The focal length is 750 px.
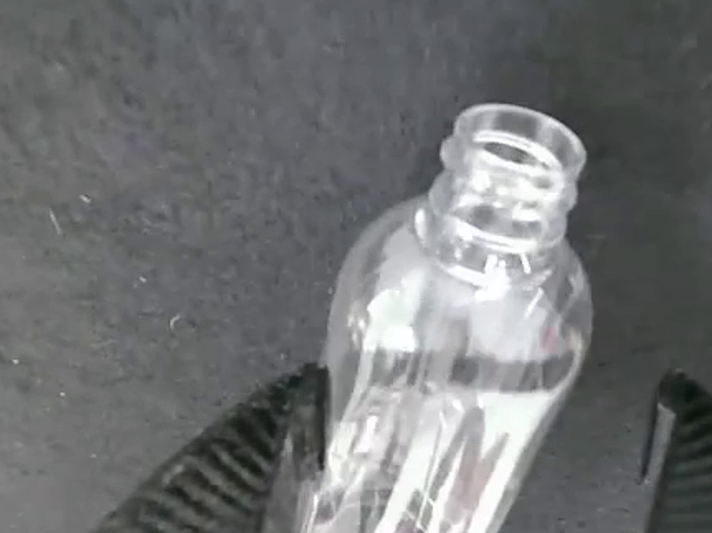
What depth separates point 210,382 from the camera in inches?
7.03

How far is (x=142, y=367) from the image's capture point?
18.1 cm

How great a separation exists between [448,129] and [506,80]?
1.3 centimetres

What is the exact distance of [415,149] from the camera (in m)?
0.129

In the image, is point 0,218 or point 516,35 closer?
point 516,35

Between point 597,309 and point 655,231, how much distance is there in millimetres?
20

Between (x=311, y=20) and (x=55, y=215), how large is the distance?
0.071 meters

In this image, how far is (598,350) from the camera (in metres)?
0.147

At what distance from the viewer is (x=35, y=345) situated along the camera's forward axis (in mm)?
184

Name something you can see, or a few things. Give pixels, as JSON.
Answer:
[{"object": "uncapped bottle", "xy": [440, 416]}]

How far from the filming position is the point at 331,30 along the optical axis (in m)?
0.121

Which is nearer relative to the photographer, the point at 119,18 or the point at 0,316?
the point at 119,18

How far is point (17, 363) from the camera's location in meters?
0.190

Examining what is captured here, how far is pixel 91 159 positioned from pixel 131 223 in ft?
0.048

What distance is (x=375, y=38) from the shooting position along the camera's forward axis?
0.120m

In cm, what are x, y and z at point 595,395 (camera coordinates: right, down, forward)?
(5.0, 2.7, 15.5)

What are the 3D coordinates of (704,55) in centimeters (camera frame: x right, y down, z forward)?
(5.1, -3.1, 11.0)
